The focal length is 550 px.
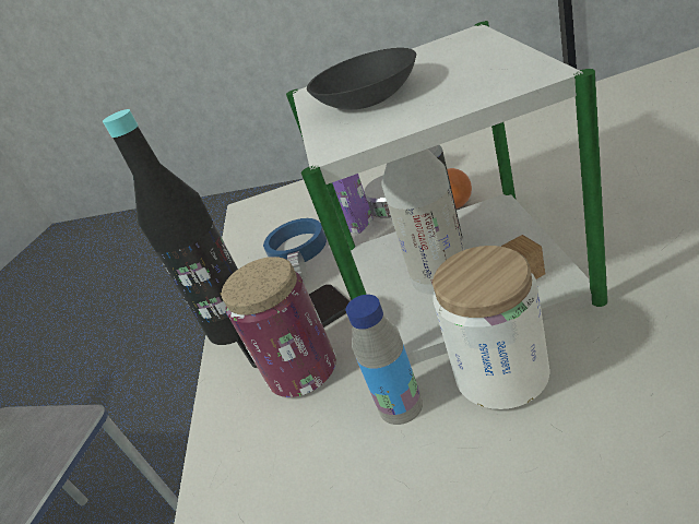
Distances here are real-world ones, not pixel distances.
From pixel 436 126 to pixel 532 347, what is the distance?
202 mm

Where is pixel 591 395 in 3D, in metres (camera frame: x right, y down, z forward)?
(0.215, 0.119, 0.492)

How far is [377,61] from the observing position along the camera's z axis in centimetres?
57.5

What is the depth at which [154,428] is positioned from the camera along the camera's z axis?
6.632 ft

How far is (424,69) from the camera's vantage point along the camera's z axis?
0.572 meters

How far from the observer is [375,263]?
72.6 centimetres

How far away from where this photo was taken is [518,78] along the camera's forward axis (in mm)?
477

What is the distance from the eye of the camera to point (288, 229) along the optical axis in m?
0.875

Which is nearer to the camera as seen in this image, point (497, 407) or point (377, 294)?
point (497, 407)

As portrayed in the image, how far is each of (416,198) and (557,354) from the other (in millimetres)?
207

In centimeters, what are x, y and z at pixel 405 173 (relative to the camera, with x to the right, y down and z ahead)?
(5.7, -9.0, 56.2)

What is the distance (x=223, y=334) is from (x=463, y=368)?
1.097ft

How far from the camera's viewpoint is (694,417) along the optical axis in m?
0.447

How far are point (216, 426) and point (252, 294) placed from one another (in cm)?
16.9

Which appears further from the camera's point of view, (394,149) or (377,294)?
(377,294)

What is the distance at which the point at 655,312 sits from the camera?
544 millimetres

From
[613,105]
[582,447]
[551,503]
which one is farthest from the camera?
[613,105]
